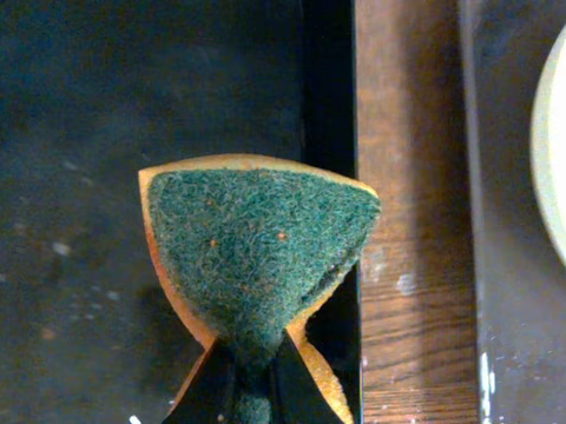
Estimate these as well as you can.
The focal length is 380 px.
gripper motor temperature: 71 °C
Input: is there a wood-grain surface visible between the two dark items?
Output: Yes, there is.
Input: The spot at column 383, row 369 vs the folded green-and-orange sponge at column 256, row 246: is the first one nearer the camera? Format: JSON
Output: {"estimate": false}
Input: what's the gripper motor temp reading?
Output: The gripper motor is reading 71 °C.
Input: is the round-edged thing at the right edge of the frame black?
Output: No, the round-edged thing at the right is white.
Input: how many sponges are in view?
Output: There is one sponge in view.
